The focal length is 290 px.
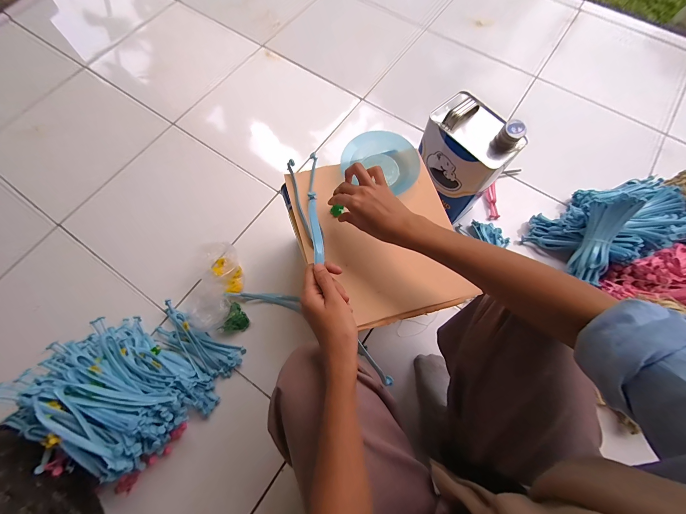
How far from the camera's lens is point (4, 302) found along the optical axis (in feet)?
2.093

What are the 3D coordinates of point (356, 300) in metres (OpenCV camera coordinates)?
(0.019, 0.065, 0.427)

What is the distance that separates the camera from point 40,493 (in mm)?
460

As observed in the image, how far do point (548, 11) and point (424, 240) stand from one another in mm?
1194

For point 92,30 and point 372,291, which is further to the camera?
point 92,30

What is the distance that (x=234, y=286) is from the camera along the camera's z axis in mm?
660

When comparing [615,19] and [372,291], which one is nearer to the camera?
[372,291]

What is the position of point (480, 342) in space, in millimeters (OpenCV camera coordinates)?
(182, 114, 380)

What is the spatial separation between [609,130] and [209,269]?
120.7 centimetres

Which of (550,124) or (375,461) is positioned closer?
(375,461)

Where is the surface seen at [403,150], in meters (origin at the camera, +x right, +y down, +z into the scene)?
(0.101, -0.179, 0.485)

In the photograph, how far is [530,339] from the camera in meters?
0.333

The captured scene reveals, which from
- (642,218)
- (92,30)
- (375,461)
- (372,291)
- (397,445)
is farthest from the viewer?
(92,30)

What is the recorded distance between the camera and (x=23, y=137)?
77.1 cm

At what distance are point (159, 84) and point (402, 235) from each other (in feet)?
3.360

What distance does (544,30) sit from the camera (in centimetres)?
103.1

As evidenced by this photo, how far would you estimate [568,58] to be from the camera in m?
1.060

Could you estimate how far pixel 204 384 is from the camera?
0.581 meters

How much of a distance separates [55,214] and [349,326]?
873mm

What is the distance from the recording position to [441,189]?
2.103ft

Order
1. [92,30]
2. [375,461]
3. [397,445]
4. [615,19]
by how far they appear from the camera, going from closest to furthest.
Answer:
[375,461], [397,445], [615,19], [92,30]

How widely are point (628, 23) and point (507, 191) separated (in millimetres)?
734

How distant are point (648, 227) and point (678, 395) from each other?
0.614 m
